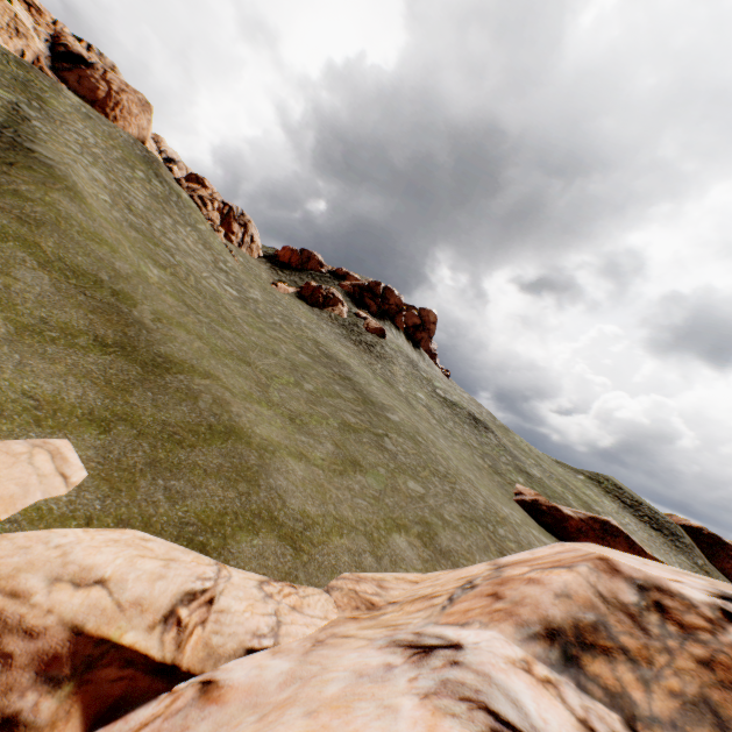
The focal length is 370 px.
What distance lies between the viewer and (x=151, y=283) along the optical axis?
1629cm

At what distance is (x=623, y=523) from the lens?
45662mm

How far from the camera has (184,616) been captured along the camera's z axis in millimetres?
5853

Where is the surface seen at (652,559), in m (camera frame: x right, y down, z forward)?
(21.09, 14.25, 27.58)

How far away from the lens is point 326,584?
8.90m

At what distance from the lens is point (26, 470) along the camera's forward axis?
6669 mm

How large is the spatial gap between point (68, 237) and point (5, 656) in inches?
542

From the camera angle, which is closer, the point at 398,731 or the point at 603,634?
the point at 398,731

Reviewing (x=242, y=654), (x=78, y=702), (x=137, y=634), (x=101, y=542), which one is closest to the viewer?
(x=78, y=702)

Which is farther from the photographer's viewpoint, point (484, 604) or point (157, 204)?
point (157, 204)

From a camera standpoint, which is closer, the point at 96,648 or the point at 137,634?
the point at 96,648

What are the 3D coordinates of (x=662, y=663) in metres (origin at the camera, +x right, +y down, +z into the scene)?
(3.67, 3.69, 4.63)

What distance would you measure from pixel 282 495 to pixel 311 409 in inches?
309

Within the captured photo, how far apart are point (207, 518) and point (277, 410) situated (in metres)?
7.47

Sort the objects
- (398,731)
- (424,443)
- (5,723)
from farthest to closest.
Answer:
1. (424,443)
2. (5,723)
3. (398,731)

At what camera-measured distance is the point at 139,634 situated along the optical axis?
5.33 m

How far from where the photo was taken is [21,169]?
1495cm

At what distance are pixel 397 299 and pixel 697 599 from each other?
51072 millimetres

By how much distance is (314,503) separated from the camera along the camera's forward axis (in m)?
11.4

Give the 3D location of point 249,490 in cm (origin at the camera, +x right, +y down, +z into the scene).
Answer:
(-311, 332, 991)

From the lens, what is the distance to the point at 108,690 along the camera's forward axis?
4.79 meters

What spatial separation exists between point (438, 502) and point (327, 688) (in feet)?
44.7

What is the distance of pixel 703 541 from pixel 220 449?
76.9m
